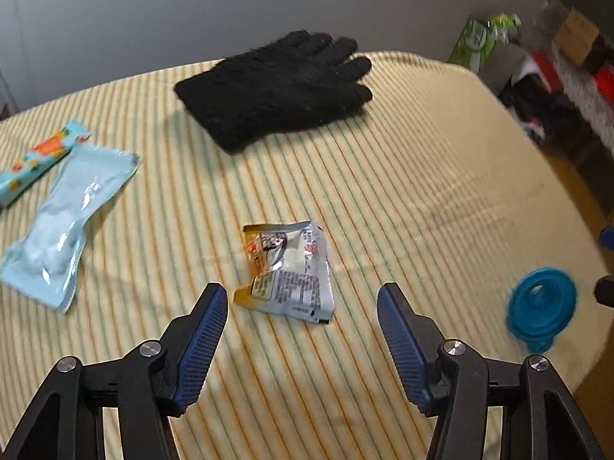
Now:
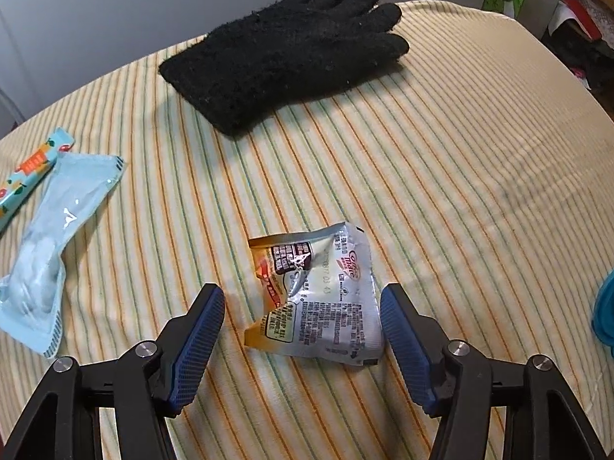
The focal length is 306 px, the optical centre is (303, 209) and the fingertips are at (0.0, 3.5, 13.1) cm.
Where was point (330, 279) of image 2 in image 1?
[299, 258]
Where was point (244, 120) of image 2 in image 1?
[240, 140]
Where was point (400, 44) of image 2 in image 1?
[365, 93]
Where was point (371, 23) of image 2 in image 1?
[345, 72]
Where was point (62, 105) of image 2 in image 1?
[75, 99]
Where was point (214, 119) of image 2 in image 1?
[218, 136]
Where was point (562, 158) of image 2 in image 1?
[489, 193]
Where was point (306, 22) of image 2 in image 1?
[294, 65]
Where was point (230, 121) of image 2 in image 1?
[231, 140]
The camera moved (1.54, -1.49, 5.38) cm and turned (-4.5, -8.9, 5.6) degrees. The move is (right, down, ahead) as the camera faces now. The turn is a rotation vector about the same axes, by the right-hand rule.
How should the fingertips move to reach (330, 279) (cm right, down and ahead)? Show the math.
Same point in image 1: (299, 258)
Lens distortion: small
Corrected for the turn = (299, 258) rotated by (4.5, 8.9, -5.6) degrees = (350, 232)
Disparity in y = 232 - 279 = -47 px
Pixels from centre = 232 - 209 = 23 px
Depth = (focal length * move down - pixels from centre * move ahead) / disparity = (306 * (-1.49) - 23 * 5.38) / (-47) = (-455.94 - 123.74) / (-47) = -579.68 / (-47) = 12.3 cm
Right of the camera = (x - centre x) * depth / focal length = (330 - 303) * 12.3 / 306 = 1.1 cm
Down from the camera = (y - centre y) * depth / focal length = (279 - 209) * 12.3 / 306 = 2.8 cm
Offset = (right, down, depth) - fingertips = (1.1, 2.8, 12.3) - (0.0, 3.5, 13.1) = (1.1, -0.7, -0.8) cm
Between the fingers? yes
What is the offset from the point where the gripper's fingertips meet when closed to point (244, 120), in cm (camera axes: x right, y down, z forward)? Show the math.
Same point in image 1: (240, 140)
Lens distortion: small
Corrected for the turn = (240, 140) rotated by (4.5, 8.9, -5.6) degrees = (280, 120)
Disparity in x = 280 - 244 = 36 px
Pixels from centre = 280 - 303 = -23 px
Depth = (focal length * move right - pixels from centre * move ahead) / disparity = (306 * 1.54 - (-23) * 5.38) / 36 = (471.24 - (-123.74)) / 36 = 594.98 / 36 = 16.5 cm
Right of the camera: about -3.3 cm
Down from the camera: about -5.0 cm
Offset = (right, down, depth) - fingertips = (-3.3, -5.0, 16.5) - (0.0, 3.5, 13.1) = (-3.3, -8.5, 3.4) cm
Between the fingers? no
